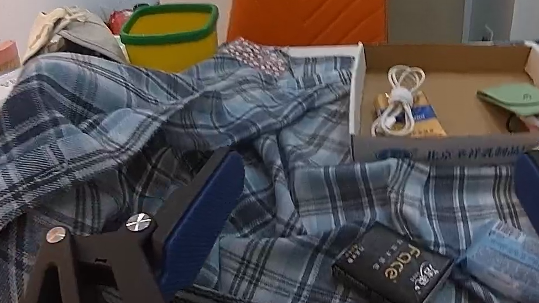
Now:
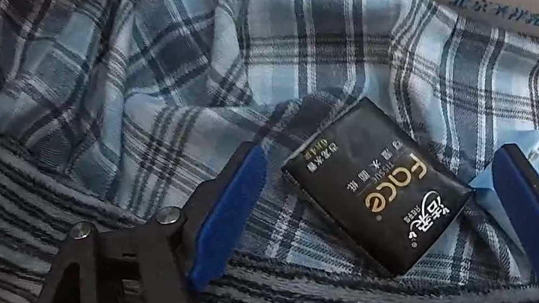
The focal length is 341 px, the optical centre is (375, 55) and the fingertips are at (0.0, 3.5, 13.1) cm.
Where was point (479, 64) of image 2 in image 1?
[452, 193]
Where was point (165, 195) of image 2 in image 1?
[254, 293]
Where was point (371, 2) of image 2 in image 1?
[371, 168]
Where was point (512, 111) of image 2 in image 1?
[482, 215]
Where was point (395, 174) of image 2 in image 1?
[401, 256]
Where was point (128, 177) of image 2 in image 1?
[226, 284]
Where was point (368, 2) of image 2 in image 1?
[369, 169]
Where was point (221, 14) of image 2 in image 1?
[279, 185]
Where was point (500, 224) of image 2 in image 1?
[482, 280]
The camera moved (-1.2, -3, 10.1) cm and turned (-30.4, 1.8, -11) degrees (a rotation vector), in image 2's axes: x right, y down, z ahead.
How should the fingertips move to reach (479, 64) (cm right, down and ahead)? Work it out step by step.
Same point in image 1: (452, 193)
Lens distortion: large, but it has little effect on this depth
Without the rotation = (452, 193) rotated by (30.4, -1.8, 11) degrees = (427, 16)
Parallax in x = 427 - 479 = -52 px
Pixels from centre = 427 - 375 = 52 px
Depth = (focal length * move right - pixels from centre * move ahead) / parallax = (341 * (-1.2) - 52 * 10.1) / (-52) = (-409.2 - 525.2) / (-52) = -934.4 / (-52) = 18.0 cm
Right of the camera: about 5.7 cm
Down from the camera: about 0.5 cm
Offset = (right, down, depth) - fingertips = (5.7, 0.5, 18.0) - (0.0, 3.5, 13.1) = (5.7, -3.0, 4.9) cm
Is that point where the fingertips would close? no
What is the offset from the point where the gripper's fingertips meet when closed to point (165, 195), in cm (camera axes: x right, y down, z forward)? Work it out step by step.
Same point in image 1: (254, 293)
Lens distortion: too large to triangulate
Depth: about 11.9 cm
Right of the camera: about -9.2 cm
Down from the camera: about 6.2 cm
Offset = (right, down, depth) - fingertips = (-9.2, 6.2, 11.9) - (0.0, 3.5, 13.1) = (-9.2, 2.7, -1.2) cm
Is that point where the fingertips would close? no
